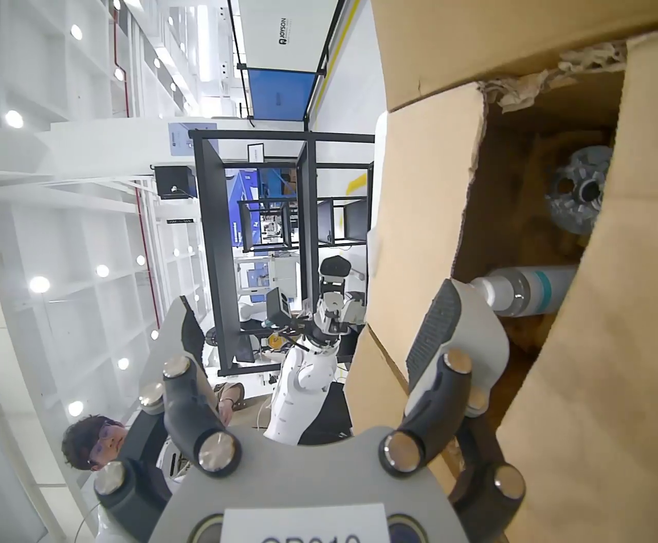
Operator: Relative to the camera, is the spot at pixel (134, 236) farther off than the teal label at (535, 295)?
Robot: yes
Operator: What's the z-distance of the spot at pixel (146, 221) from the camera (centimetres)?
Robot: 453.4 centimetres
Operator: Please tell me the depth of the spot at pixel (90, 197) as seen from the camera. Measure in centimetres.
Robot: 350.6 centimetres
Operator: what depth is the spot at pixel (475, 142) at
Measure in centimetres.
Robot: 12.6 centimetres
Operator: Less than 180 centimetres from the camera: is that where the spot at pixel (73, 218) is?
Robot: no
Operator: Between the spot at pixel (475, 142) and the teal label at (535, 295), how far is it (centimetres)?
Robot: 12.1 centimetres
